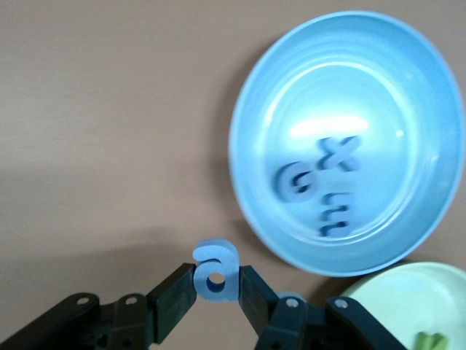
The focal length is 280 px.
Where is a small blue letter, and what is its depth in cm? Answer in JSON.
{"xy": [215, 270], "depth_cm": 14.2}
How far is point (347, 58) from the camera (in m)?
0.223
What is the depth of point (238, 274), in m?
0.142
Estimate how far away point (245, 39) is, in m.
0.212
